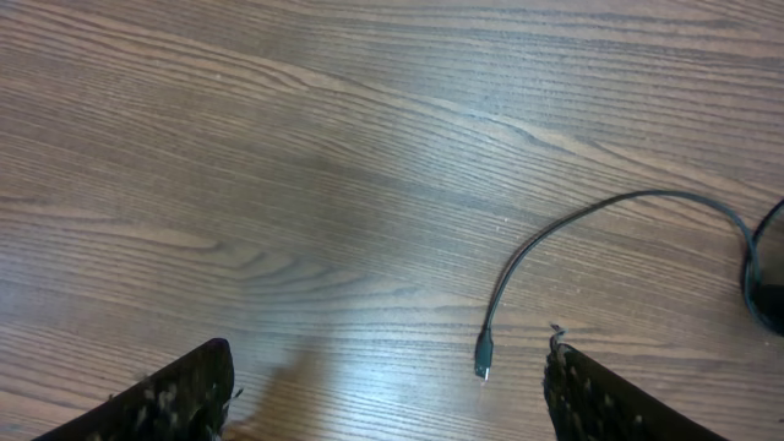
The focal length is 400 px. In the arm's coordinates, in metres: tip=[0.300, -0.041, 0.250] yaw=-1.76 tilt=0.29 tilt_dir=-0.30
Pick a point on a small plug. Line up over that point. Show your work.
Small plug: at (483, 357)
Going straight down, the gripper lands at: (381, 210)
Error right in the picture ≈ 0.098 m
Error up in the picture ≈ -0.140 m
Picture right, in the arm's axes = (cos(yaw), sin(yaw)) = (cos(-1.76), sin(-1.76)) = (-0.188, -0.982)
Picture up, in the arm's axes = (-sin(yaw), cos(yaw)) = (0.982, -0.188)
Move = error right × picture right + error up × picture up = 0.098 × (-0.188, -0.982) + (-0.140) × (0.982, -0.188) = (-0.156, -0.070) m
Goal = tip + move = (0.300, -0.041) + (-0.156, -0.070) = (0.144, -0.111) m
Length of the move = √((-0.156)² + (-0.070)²) = 0.171 m
Already lined up (within 0.02 m)? 0.171 ≥ 0.02, so no
